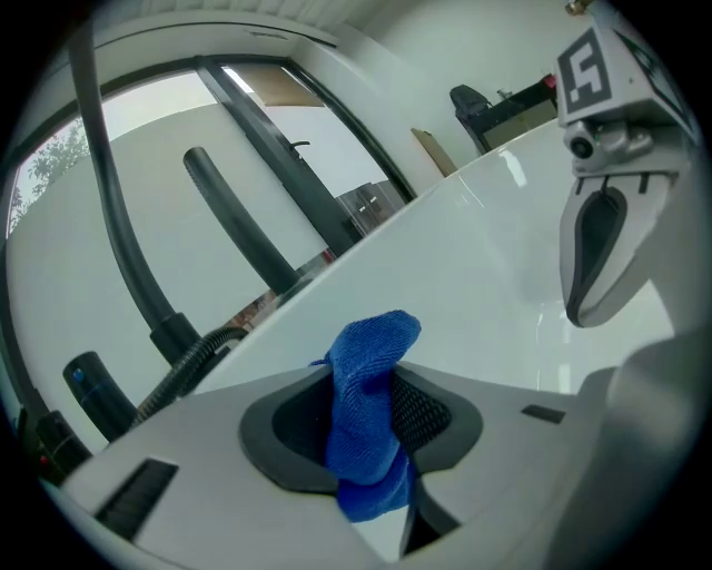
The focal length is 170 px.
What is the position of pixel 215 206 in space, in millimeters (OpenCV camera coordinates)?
(-126, -69, 115)

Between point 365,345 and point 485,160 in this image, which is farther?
point 485,160

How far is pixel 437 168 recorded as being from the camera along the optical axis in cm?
106.2

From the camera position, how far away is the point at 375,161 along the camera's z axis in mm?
1143

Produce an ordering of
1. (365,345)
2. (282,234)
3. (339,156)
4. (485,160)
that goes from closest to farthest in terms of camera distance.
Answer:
(365,345) < (485,160) < (282,234) < (339,156)

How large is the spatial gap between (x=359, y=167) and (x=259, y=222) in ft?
2.60

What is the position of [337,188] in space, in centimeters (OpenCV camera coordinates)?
(-10.8, -52.6, 84.8)

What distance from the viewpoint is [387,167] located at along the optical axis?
118.4 centimetres

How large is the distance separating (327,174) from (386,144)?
737 millimetres

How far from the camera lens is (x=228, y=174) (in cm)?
54.0

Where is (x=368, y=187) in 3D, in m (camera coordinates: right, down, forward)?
(0.077, -0.650, 1.036)

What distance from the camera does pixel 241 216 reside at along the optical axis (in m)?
0.13

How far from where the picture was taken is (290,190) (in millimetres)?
698

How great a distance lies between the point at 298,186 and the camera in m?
0.69

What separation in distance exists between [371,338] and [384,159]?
1.50 m

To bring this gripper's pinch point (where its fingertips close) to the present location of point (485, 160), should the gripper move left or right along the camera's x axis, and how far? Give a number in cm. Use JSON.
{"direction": "right", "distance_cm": 33.3}

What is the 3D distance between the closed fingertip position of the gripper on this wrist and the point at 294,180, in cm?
84.0

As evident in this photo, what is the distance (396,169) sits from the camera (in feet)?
3.94

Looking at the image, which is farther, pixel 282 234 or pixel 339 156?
pixel 339 156

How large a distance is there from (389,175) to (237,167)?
42.56 inches

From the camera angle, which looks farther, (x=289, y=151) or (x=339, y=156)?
(x=339, y=156)

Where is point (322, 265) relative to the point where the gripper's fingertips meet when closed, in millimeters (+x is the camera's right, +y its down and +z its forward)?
(-168, -139, 642)

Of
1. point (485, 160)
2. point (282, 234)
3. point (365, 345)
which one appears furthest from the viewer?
point (282, 234)

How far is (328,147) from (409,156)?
2.150ft

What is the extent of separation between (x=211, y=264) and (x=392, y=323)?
2.131ft

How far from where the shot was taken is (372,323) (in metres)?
0.11
